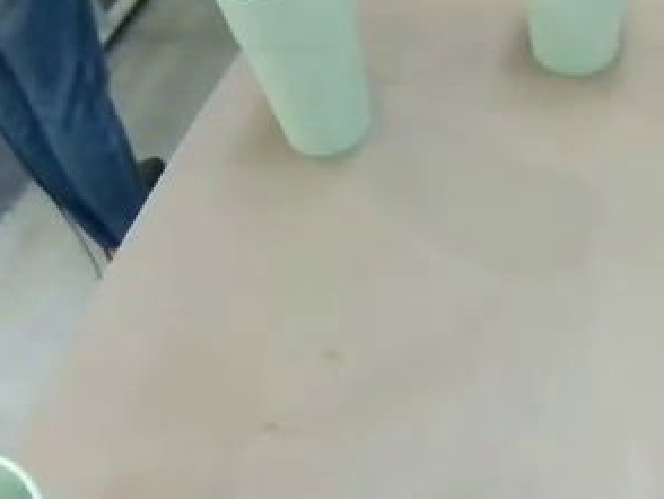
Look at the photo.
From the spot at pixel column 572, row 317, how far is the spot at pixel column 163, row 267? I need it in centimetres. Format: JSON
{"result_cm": 28.3}
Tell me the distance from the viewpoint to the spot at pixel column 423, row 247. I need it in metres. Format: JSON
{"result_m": 0.534}
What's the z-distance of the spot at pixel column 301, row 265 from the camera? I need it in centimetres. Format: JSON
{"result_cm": 54.8}
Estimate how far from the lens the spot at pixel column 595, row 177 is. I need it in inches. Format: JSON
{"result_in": 21.1}
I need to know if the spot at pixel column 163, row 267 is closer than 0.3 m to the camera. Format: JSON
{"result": false}
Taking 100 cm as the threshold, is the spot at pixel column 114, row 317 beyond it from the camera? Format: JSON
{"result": false}
